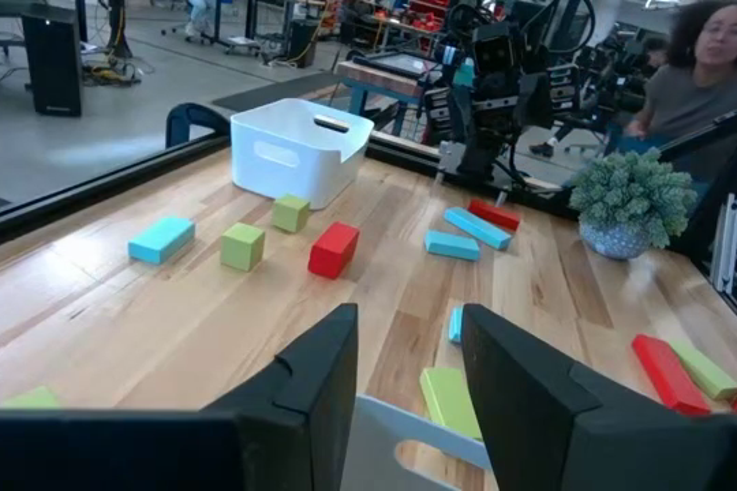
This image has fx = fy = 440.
[INFO] the yellow-green cube at 242,237 width estimate (millimetres): 38
[INFO] max dimension of the small teal block at 153,246 (millimetres): 58
